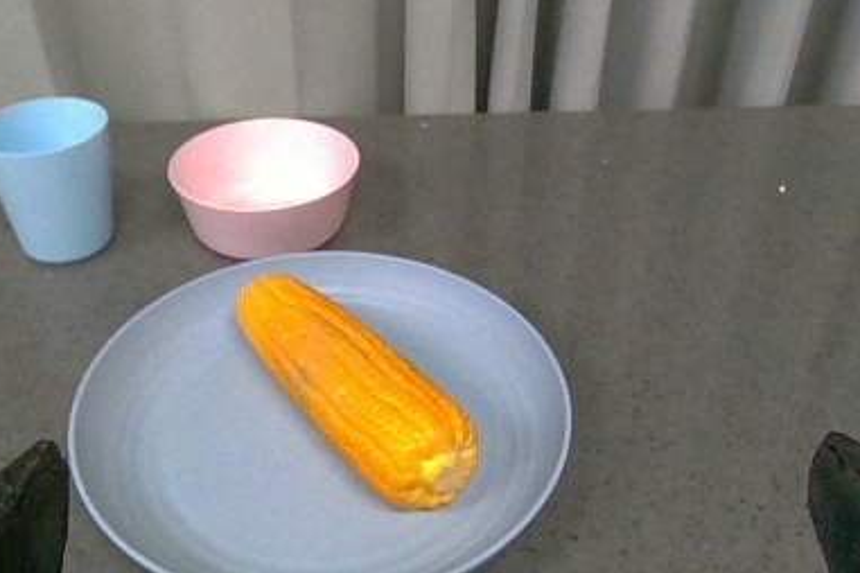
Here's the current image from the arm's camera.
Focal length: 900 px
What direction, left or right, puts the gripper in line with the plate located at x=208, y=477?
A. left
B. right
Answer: A. left
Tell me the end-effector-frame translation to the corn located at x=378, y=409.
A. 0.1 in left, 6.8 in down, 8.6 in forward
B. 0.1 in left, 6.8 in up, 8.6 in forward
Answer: A. 0.1 in left, 6.8 in down, 8.6 in forward
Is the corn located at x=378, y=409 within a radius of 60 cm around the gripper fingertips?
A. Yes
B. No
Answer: A. Yes
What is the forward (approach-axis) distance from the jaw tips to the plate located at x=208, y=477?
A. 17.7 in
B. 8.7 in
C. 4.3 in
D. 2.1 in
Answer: B. 8.7 in
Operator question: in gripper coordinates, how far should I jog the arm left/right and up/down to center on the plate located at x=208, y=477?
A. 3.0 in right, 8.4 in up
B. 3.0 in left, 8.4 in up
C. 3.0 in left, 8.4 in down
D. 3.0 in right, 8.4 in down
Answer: C. 3.0 in left, 8.4 in down
